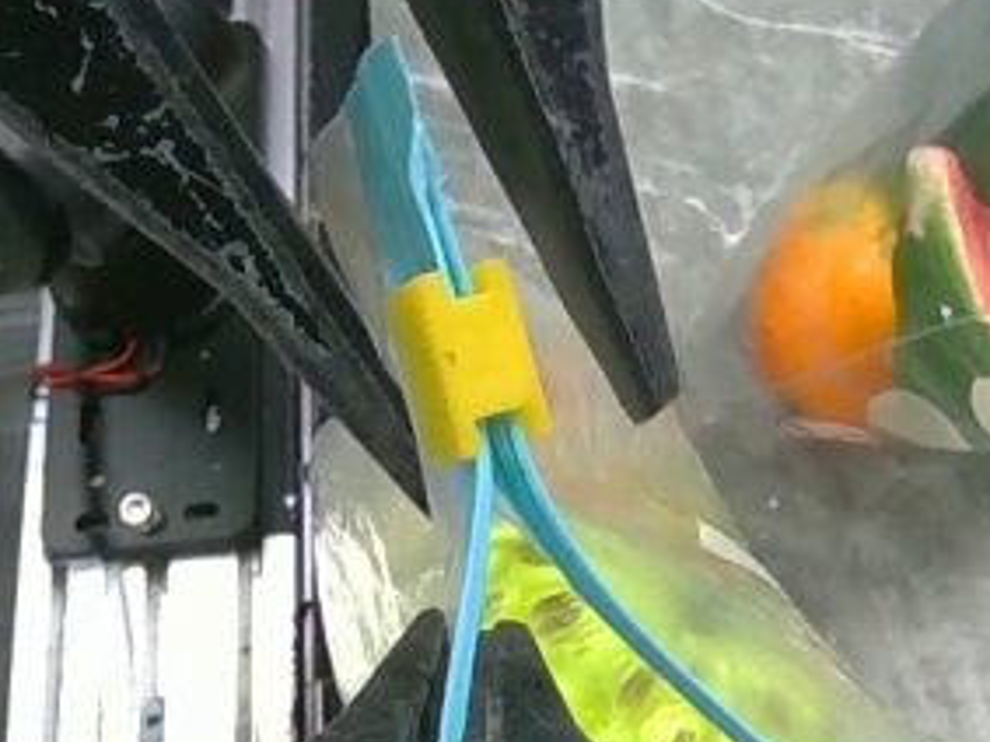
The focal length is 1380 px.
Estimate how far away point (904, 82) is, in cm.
34.8
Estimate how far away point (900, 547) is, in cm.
41.0
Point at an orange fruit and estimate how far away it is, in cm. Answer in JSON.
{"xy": [823, 299], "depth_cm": 36.0}
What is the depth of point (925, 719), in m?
0.391
